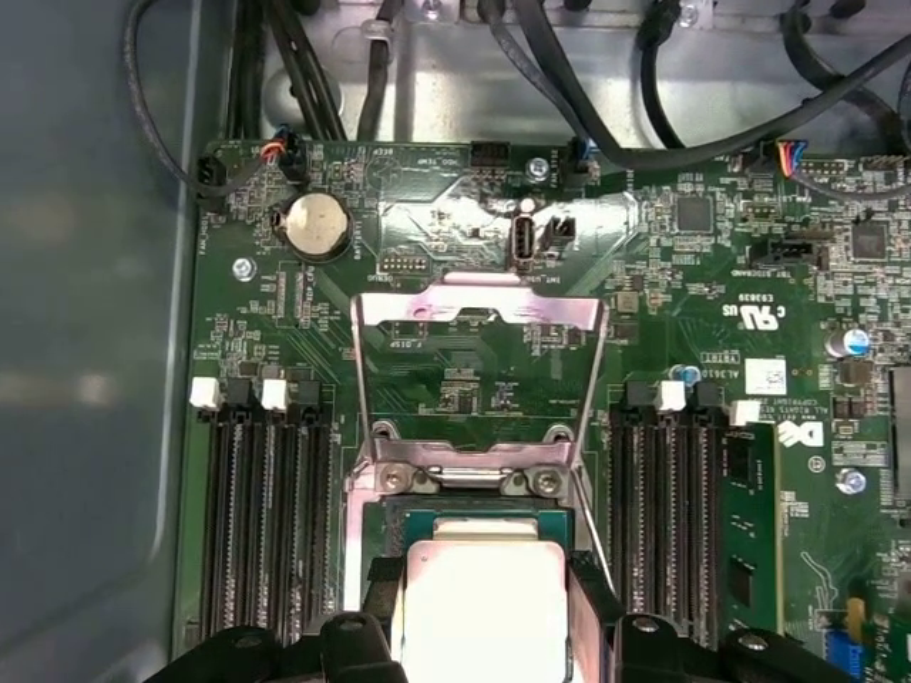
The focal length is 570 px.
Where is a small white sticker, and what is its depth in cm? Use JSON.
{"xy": [765, 373], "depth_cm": 18.0}
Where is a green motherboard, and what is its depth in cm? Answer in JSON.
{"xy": [683, 285], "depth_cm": 18.3}
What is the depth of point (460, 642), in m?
0.144
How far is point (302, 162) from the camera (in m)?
0.180
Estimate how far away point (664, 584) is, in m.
0.171
